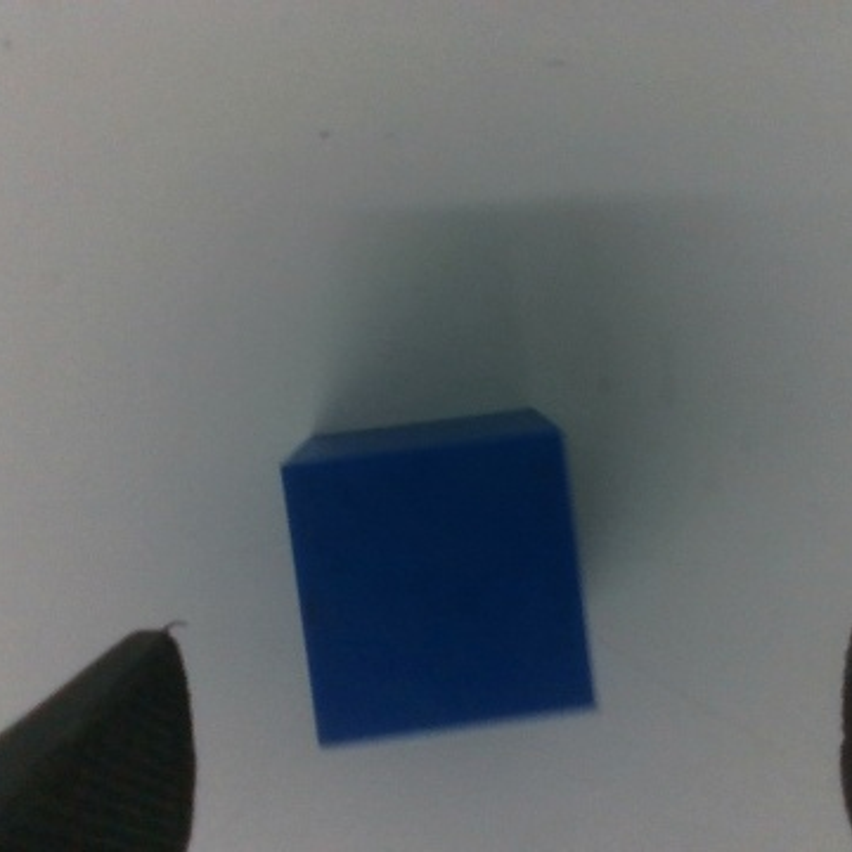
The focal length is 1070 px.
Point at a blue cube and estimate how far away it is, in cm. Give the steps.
Pixel: (439, 576)
Opposite edges: (300, 595), (576, 555)
Span in the image = √((576 − 300)² + (595 − 555)²) = 279 px
True span ≈ 4.7 cm
Distance from the camera = focal length × true span / span in the image = 1070 × 4.7 / 279 = 18.0 cm
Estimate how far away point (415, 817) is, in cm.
23.9
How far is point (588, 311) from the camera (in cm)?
23.1
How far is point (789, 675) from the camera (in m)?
0.242
